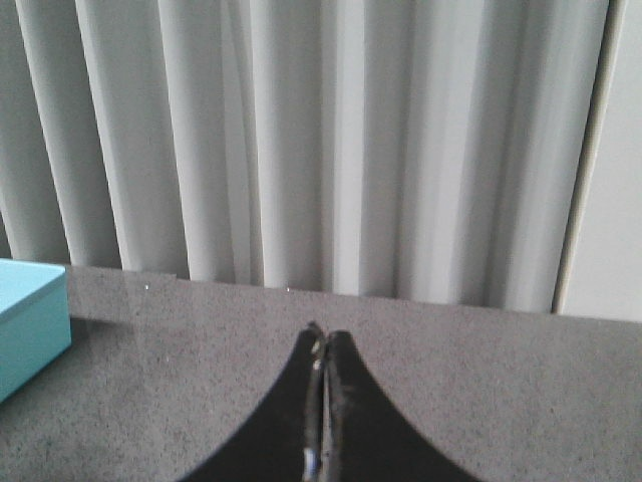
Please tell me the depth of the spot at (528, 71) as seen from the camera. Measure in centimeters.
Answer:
Estimated at 60.7 cm.
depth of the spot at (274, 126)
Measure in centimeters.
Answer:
The spot at (274, 126) sits about 65.8 cm away.
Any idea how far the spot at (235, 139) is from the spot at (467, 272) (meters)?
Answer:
They're about 0.384 m apart.
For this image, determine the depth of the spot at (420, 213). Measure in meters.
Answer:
Around 0.697 m.
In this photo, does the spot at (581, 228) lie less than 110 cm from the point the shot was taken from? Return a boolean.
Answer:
true
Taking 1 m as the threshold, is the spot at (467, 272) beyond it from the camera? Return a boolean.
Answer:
false
